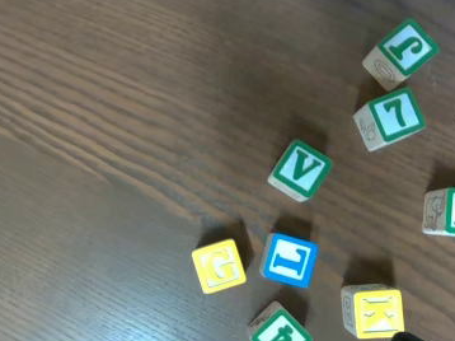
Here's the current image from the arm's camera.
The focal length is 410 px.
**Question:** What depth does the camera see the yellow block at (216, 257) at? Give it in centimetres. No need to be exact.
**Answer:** 28 centimetres

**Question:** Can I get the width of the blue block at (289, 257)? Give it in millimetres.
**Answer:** 32 millimetres

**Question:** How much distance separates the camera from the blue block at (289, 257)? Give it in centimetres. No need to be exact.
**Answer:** 27 centimetres

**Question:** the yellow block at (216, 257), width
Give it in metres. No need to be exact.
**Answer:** 0.03 metres

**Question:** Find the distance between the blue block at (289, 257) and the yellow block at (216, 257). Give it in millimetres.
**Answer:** 47 millimetres

